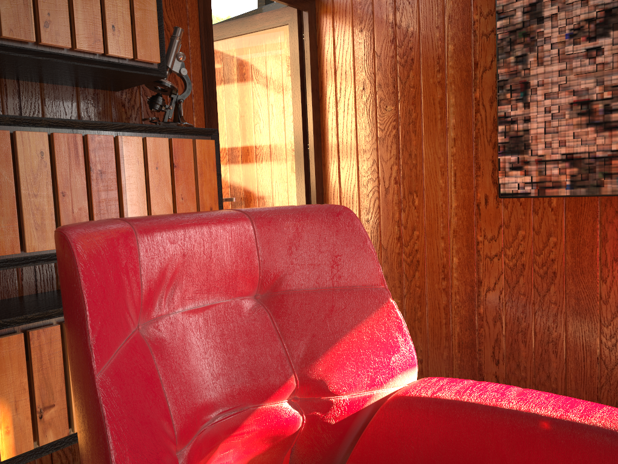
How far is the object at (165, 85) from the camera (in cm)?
182.6
